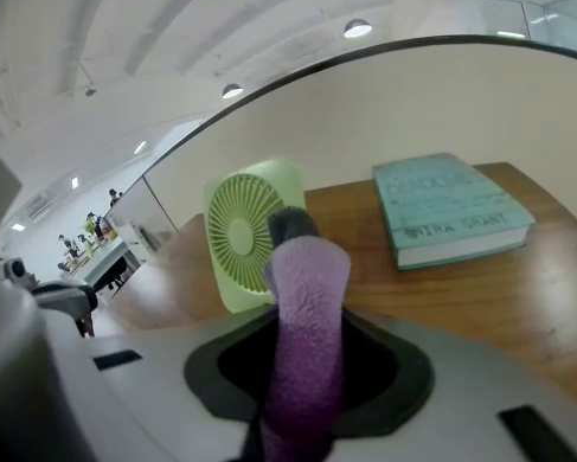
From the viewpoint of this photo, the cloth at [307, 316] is 78 mm away.
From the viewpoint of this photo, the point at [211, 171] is 547 mm away.
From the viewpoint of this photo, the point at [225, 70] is 3765 mm away.
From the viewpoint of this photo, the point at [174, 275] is 375 mm away.
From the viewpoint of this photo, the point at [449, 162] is 224 mm away.
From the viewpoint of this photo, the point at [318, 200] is 385 mm away.
